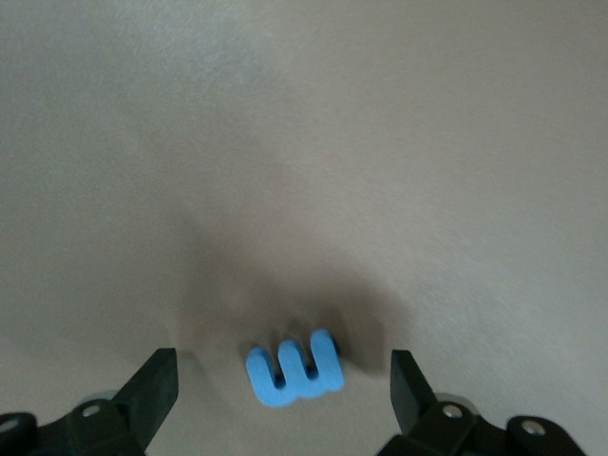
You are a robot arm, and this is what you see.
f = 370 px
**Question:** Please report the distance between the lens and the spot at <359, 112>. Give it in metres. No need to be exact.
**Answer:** 0.14 m or so.

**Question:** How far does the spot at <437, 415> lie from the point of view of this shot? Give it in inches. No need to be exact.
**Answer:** Approximately 4 in.

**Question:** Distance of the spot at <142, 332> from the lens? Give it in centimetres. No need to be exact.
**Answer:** Estimated at 15 cm.

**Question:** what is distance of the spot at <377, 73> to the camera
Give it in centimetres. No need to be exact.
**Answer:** 14 cm.

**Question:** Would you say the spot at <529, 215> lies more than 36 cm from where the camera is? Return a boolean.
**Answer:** False

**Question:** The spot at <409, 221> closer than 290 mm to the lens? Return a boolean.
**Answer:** True

